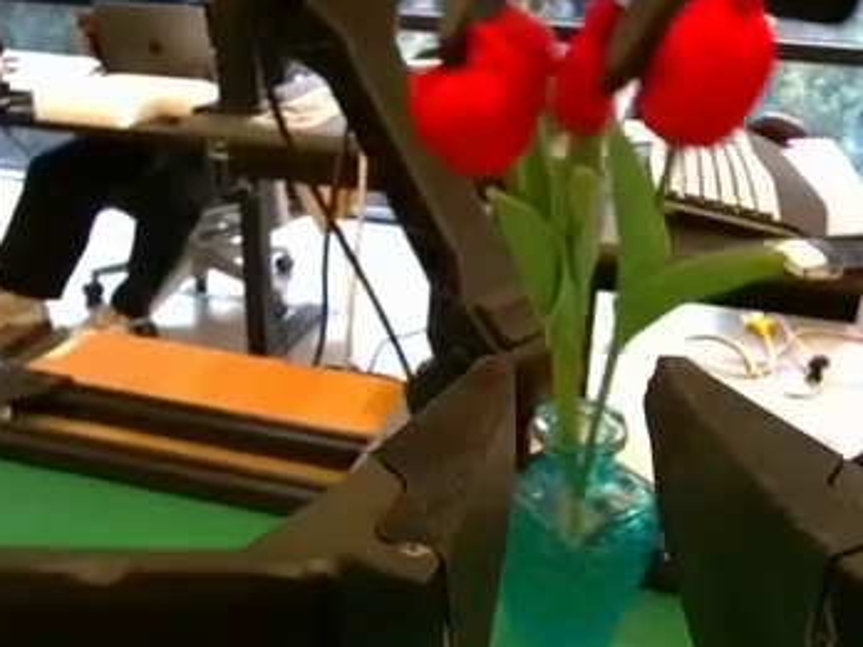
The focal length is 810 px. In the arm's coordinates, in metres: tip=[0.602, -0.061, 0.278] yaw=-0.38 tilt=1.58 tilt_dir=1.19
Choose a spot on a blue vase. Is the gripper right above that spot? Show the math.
Blue vase: pixel (581, 544)
Where the gripper would land: below the image
Offset right in the image ≈ 0.036 m
Offset up in the image ≈ 0.220 m
Image right, in the arm's axes = (cos(yaw), sin(yaw)) = (cos(-0.38), sin(-0.38)) = (0.929, -0.371)
Image up, in the arm's axes = (-sin(yaw), cos(yaw)) = (0.371, 0.929)
Move = offset right * image right + offset up * image up = 0.036 * (0.929, -0.371) + 0.220 * (0.371, 0.929) = (0.115, 0.191) m
Goal = tip + move = (0.602, -0.061) + (0.115, 0.191) = (0.717, 0.130) m
Distance to move = sqrt(0.115^2 + 0.191^2) = 0.223 m
Lined up (within 0.02 m)? 0.223 >= 0.02, so no
